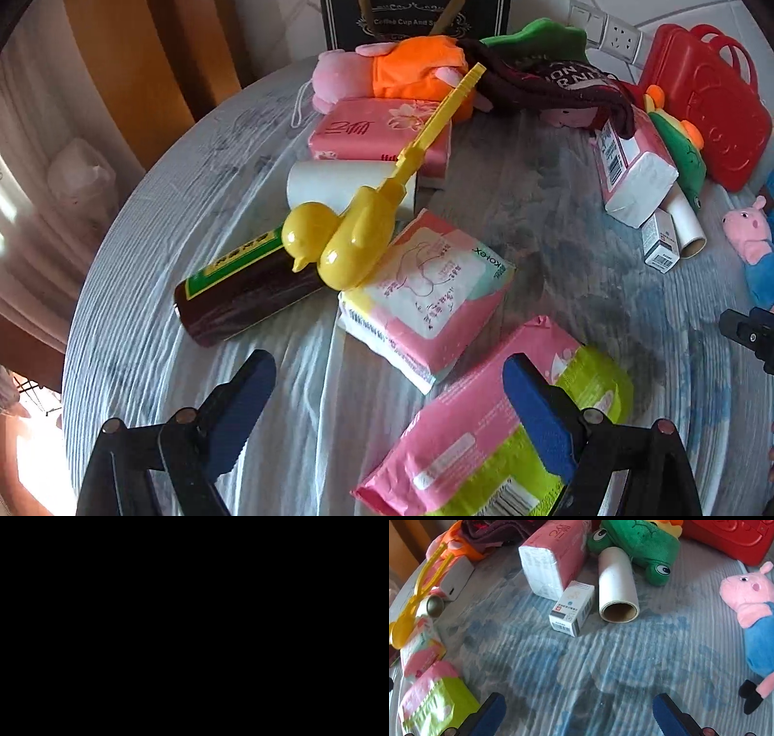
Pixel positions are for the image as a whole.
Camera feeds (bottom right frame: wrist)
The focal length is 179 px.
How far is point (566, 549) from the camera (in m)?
0.182
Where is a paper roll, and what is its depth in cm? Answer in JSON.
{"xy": [618, 587], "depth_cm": 18.6}
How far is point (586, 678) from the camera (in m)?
0.187
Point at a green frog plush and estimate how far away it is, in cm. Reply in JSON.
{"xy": [637, 537], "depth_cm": 18.9}
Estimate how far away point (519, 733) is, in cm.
16.6
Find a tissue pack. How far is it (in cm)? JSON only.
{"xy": [557, 551], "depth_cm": 16.9}
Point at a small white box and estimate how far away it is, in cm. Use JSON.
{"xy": [572, 608], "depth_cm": 19.5}
